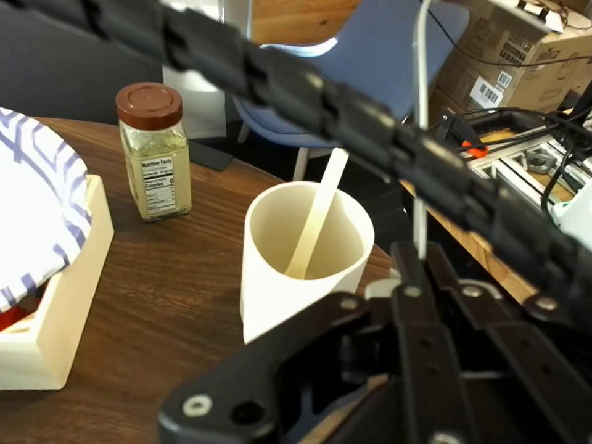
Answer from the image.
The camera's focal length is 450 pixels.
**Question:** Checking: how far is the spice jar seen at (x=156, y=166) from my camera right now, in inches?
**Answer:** It's roughly 13.6 inches from the lens.

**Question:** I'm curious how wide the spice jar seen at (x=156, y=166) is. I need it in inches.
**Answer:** Maybe 1.8 inches.

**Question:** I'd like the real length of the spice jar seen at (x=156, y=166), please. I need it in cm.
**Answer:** My estimate is 11.2 centimeters.

